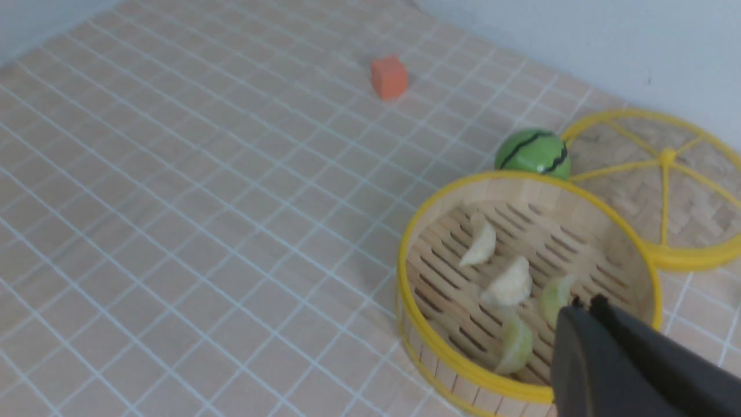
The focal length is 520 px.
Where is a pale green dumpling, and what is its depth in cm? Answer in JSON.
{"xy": [518, 335], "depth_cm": 42.9}
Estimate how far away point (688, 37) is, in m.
0.59
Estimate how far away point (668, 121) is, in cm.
61.9
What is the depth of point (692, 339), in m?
0.48
